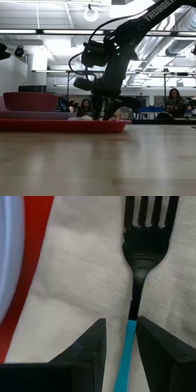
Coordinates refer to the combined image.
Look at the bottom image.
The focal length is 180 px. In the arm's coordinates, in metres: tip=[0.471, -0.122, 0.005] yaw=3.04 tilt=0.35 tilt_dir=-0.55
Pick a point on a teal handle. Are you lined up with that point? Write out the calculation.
Teal handle: at (128, 345)
Spot straight below the gripper: (122, 324)
Gap right in the image ≈ 0.005 m
Gap up in the image ≈ -0.010 m
Image right, in the arm's axes = (cos(yaw), sin(yaw)) = (cos(3.04), sin(3.04)) = (-0.995, 0.101)
Image up, in the arm's axes = (-sin(yaw), cos(yaw)) = (-0.101, -0.995)
Move = gap right * image right + gap up * image up = 0.005 * (-0.995, 0.101) + (-0.010) * (-0.101, -0.995) = (-0.004, 0.010) m
New position = tip + move = (0.471, -0.122) + (-0.004, 0.010) = (0.467, -0.112) m
Distance to move = sqrt((-0.004)^2 + 0.010^2) = 0.011 m
Lined up (within 0.02 m)? 0.011 < 0.02, so yes
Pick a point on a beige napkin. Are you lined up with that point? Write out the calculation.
Beige napkin: at (74, 277)
Spot straight below the gripper: (122, 324)
Gap right in the image ≈ -0.027 m
Gap up in the image ≈ 0.028 m
Image right, in the arm's axes = (cos(yaw), sin(yaw)) = (cos(3.04), sin(3.04)) = (-0.995, 0.101)
Image up, in the arm's axes = (-sin(yaw), cos(yaw)) = (-0.101, -0.995)
Move = gap right * image right + gap up * image up = -0.027 * (-0.995, 0.101) + 0.028 * (-0.101, -0.995) = (0.024, -0.031) m
New position = tip + move = (0.471, -0.122) + (0.024, -0.031) = (0.495, -0.153) m
Distance to move = sqrt(0.024^2 + (-0.031)^2) = 0.039 m
Lined up (within 0.02 m)? 0.039 >= 0.02, so no
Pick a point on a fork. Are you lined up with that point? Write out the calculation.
Fork: at (145, 245)
Spot straight below the gripper: (122, 324)
Gap right in the image ≈ 0.012 m
Gap up in the image ≈ 0.046 m
Image right, in the arm's axes = (cos(yaw), sin(yaw)) = (cos(3.04), sin(3.04)) = (-0.995, 0.101)
Image up, in the arm's axes = (-sin(yaw), cos(yaw)) = (-0.101, -0.995)
Move = gap right * image right + gap up * image up = 0.012 * (-0.995, 0.101) + 0.046 * (-0.101, -0.995) = (-0.017, -0.045) m
New position = tip + move = (0.471, -0.122) + (-0.017, -0.045) = (0.454, -0.167) m
Distance to move = sqrt((-0.017)^2 + (-0.045)^2) = 0.048 m
Lined up (within 0.02 m)? 0.048 >= 0.02, so no
